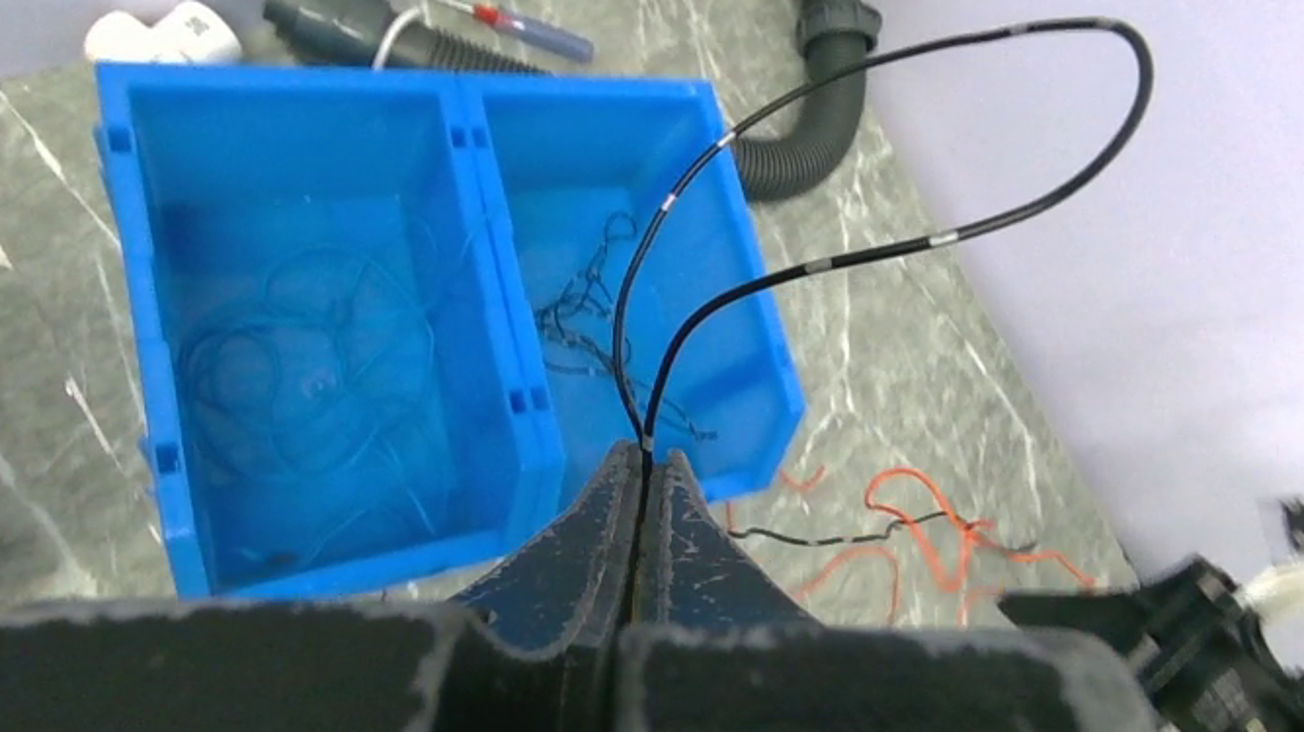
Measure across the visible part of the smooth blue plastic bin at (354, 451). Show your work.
True size ≈ 14.8 cm
Edges: (138, 343), (501, 286)
Size in the image = √((501 - 138)² + (343 - 286)²) = 367 px
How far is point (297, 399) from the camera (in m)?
0.448
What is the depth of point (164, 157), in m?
0.402
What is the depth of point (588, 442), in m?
0.517
